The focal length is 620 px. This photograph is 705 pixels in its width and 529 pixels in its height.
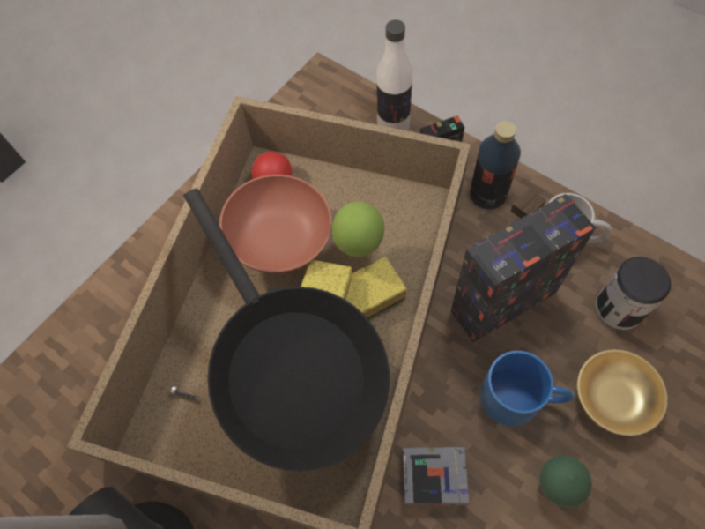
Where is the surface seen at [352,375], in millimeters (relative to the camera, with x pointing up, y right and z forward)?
(-155, 1, 871)

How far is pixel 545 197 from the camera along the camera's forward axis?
42.19 inches

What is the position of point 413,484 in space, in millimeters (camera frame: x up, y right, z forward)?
(-299, 83, 846)

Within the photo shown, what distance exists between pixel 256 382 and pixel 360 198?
39.3 cm

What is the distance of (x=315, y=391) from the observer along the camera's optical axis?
0.853 m

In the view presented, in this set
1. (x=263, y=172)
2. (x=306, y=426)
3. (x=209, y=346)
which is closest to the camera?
(x=306, y=426)

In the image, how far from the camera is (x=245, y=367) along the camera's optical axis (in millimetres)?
843

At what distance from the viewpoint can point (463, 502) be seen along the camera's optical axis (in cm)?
83.6

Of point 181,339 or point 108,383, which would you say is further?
point 181,339

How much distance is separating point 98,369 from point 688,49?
221.3 cm

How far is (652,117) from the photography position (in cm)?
208.1

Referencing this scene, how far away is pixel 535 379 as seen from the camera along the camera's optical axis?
909mm

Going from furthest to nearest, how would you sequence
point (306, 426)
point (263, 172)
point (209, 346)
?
point (263, 172) > point (209, 346) > point (306, 426)

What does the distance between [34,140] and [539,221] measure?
194.1 centimetres

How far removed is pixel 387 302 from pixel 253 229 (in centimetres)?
24.6

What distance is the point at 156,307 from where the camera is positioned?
922mm

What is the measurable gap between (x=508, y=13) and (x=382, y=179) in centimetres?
154.7

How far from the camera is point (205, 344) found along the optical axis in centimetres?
97.8

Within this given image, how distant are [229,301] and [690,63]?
1.964m

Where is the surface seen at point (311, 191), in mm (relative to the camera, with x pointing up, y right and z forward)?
(116, -66, 997)

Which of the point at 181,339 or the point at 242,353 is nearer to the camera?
the point at 242,353

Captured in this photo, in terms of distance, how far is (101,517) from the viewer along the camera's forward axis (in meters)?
0.678
